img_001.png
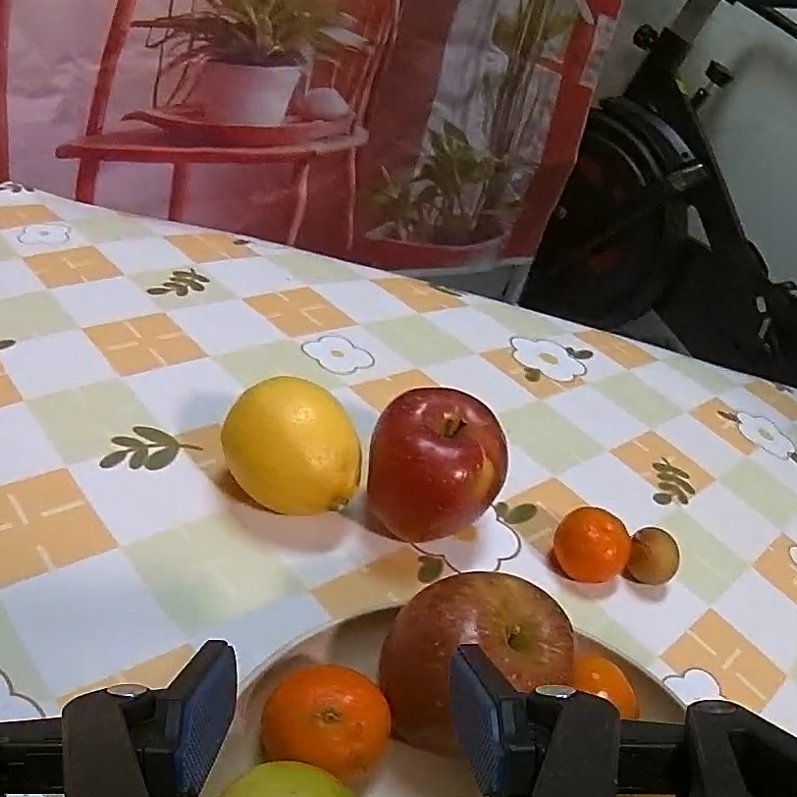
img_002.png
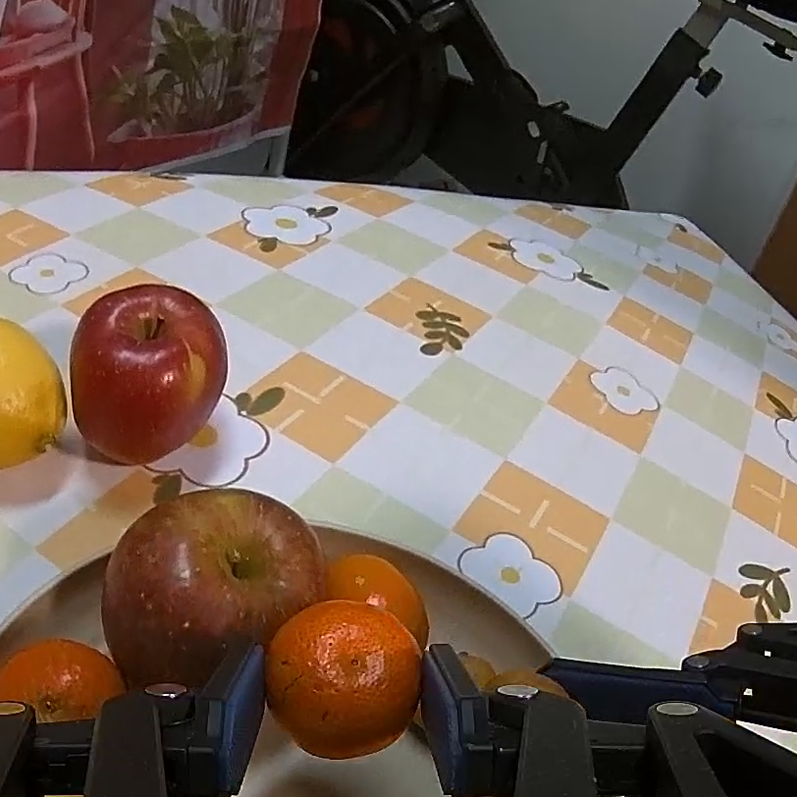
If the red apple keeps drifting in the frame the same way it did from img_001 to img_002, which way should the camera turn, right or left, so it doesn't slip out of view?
Left.
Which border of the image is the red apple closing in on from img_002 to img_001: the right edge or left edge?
Right edge.
